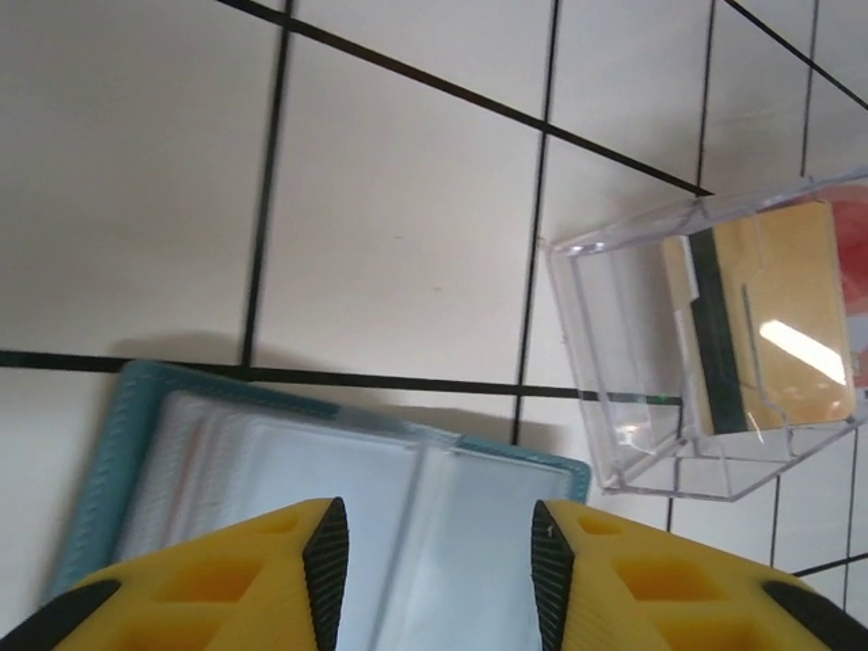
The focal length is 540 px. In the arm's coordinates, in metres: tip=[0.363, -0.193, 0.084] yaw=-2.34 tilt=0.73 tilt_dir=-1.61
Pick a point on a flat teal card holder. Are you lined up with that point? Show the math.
Flat teal card holder: at (421, 475)
Spot straight below the gripper: (296, 447)
Error right in the image ≈ 0.041 m
Error up in the image ≈ -0.014 m
Image right, in the arm's axes = (cos(yaw), sin(yaw)) = (cos(-2.34), sin(-2.34)) = (-0.696, -0.718)
Image up, in the arm's axes = (-sin(yaw), cos(yaw)) = (0.718, -0.696)
Move = error right · image right + error up · image up = 0.041 · (-0.696, -0.718) + (-0.014) · (0.718, -0.696) = (-0.039, -0.020) m
New position = tip + move = (0.363, -0.193) + (-0.039, -0.020) = (0.324, -0.213) m
Distance to move = √((-0.039)² + (-0.020)²) = 0.044 m
Lined up (within 0.02 m)? 0.044 ≥ 0.02, so no
